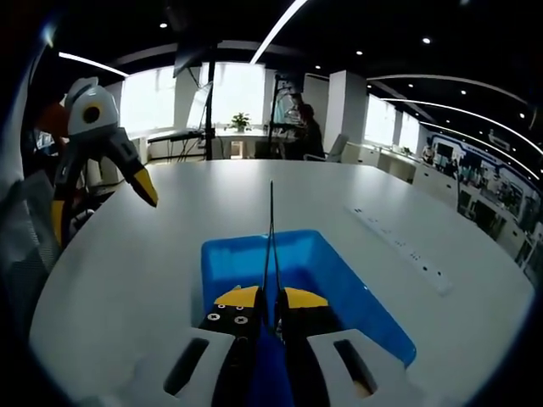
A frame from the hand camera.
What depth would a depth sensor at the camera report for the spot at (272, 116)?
That's 1.72 m.
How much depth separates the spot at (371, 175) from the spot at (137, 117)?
The spot at (137, 117) sits 2.33 m further back.
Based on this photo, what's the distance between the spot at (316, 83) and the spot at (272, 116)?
About 3.26 m, straight-line.
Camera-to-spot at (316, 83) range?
Its depth is about 3.76 m.
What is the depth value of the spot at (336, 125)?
Estimated at 3.71 m.
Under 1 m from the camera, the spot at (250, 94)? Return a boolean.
false
